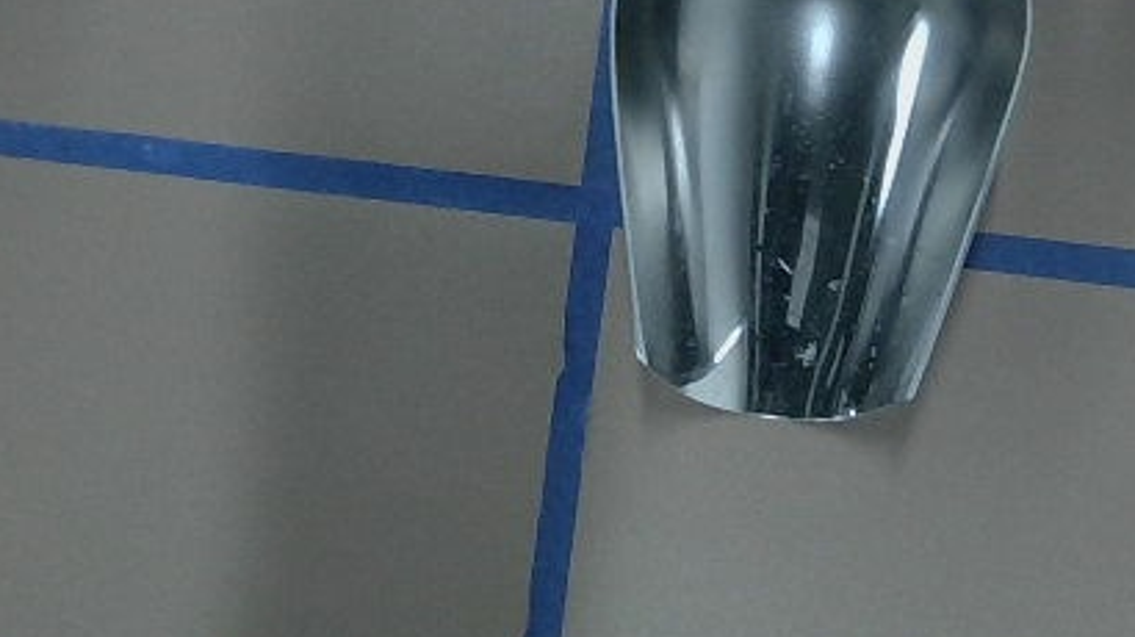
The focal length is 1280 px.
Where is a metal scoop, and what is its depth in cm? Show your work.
Pixel: (823, 164)
Edges: (613, 15), (1031, 15)
Apparent size = 1031 - 613 = 418 px
Actual size ~ 9.8 cm
Distance from the camera = focal length * actual size / apparent size = 1280 * 9.8 / 418 = 30.0 cm
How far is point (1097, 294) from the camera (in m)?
0.33
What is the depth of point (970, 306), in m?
0.34
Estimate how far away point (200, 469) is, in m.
0.35
